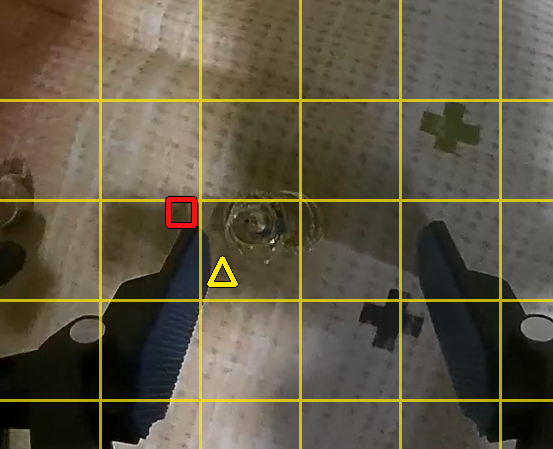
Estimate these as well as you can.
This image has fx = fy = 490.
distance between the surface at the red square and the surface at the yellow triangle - 0.019 metres.
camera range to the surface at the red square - 0.132 metres.
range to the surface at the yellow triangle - 0.130 metres.
